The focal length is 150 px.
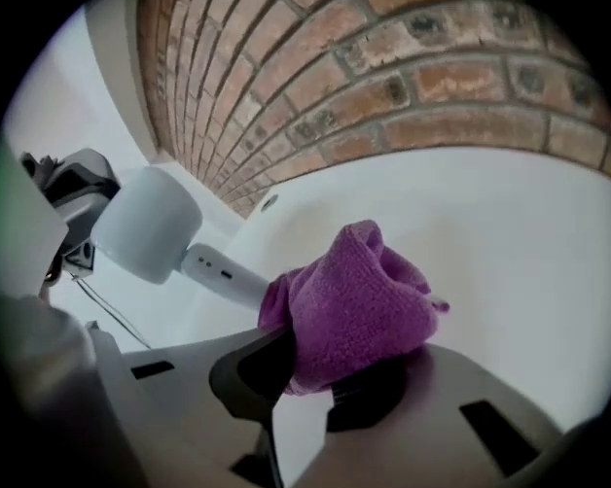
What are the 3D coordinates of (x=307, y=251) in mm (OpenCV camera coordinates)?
(4, 11, 213)

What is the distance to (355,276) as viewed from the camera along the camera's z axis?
0.077m

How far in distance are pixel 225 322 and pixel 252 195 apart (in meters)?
0.586

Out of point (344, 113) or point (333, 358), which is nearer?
point (333, 358)

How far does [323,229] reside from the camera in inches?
8.52

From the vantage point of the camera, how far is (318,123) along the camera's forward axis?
22.5cm

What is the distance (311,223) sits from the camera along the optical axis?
0.792ft

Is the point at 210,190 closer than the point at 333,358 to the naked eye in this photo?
No

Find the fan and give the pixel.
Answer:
(146,226)

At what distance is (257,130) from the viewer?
0.998 feet

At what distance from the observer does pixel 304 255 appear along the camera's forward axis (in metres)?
0.214

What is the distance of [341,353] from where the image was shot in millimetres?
68

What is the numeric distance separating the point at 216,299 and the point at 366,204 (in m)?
0.376

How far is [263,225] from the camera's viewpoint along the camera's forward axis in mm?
358

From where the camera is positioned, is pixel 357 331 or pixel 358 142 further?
pixel 358 142

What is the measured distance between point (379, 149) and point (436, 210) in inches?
5.99

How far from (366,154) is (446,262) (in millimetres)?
223

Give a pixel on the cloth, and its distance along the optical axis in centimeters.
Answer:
(355, 298), 7.3 centimeters

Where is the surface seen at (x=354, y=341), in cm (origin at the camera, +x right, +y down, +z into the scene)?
(2.6, 5.2, 6.7)
